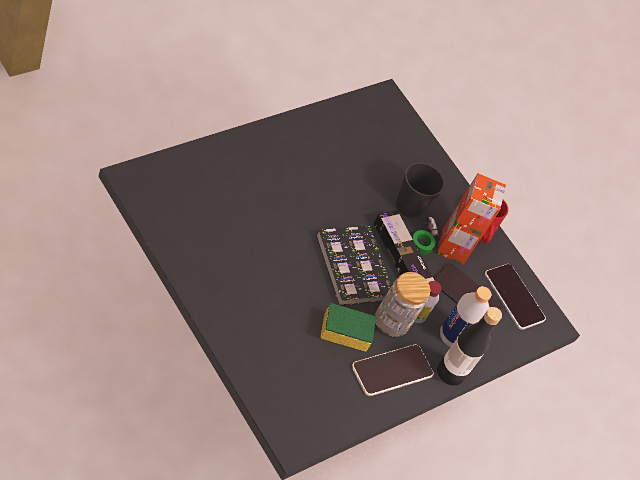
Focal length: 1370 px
What is the distance between the box at pixel (471, 218) and the phone at pixel (392, 370), measured point to point? Answer in metres. Roughly 0.36 m.
How far off is the box at pixel (471, 218) from whoever took this picture? Answer in metres. That's 2.81 m.
What distance is the sponge at pixel (348, 327) from the camera at? Answer in metres. Looks like 2.70 m.
